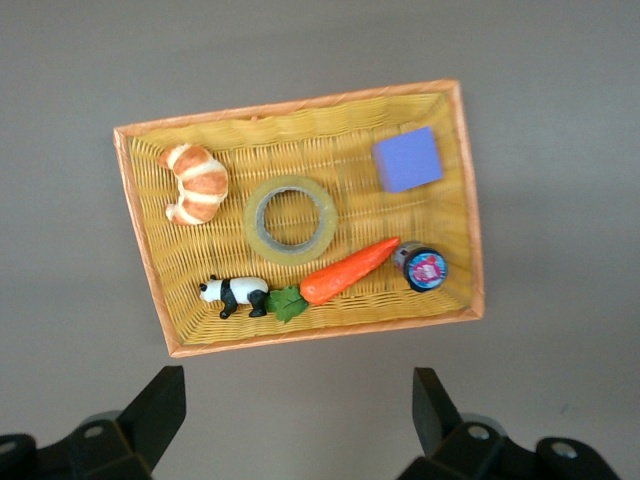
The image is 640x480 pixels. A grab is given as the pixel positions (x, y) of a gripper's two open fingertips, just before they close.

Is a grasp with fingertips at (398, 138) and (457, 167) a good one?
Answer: No

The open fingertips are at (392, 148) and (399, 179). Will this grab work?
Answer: No

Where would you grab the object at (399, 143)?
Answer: [[370, 172], [438, 150]]

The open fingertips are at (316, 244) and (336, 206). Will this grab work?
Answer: No

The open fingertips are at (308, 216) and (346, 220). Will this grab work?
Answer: Yes

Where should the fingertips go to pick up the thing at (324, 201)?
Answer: [[305, 230], [331, 250]]

